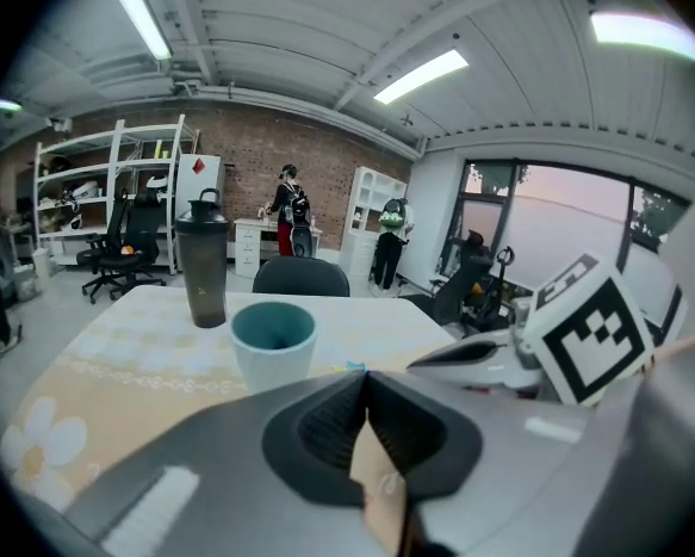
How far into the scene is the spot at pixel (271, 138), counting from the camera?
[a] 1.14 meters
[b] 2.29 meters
[b]
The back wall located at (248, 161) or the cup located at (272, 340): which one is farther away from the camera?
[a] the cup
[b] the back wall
[b]
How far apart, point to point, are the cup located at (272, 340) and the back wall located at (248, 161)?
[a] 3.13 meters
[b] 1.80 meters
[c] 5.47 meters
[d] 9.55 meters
[a]
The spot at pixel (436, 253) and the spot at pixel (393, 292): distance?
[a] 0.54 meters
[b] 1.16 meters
[b]
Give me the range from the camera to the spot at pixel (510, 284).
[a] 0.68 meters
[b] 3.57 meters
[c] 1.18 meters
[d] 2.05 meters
[d]
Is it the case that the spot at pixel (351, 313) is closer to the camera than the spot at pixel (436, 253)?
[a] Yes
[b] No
[a]
